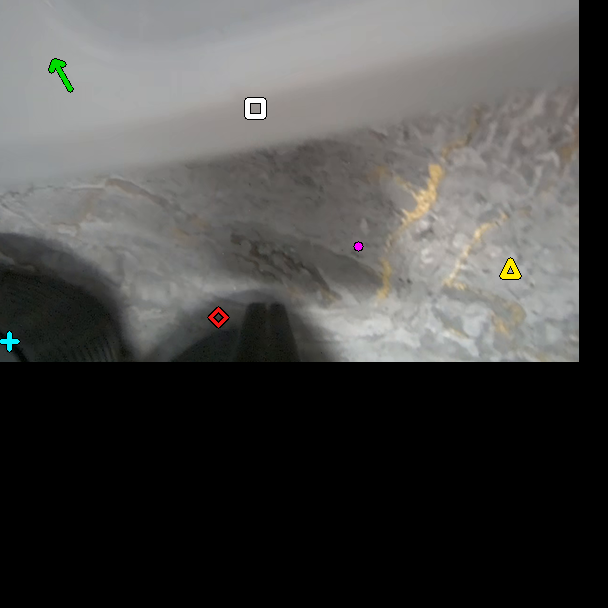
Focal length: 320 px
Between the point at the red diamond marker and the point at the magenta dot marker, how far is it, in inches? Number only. 2.3
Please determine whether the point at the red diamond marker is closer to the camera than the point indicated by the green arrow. no
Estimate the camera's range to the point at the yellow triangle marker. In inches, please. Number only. 4.0
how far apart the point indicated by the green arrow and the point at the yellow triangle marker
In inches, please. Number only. 6.2
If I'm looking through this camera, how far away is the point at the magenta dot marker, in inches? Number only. 4.2
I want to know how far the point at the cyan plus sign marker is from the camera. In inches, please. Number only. 3.9
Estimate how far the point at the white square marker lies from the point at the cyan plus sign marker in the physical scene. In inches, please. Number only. 4.1
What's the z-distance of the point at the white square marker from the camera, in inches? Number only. 3.7
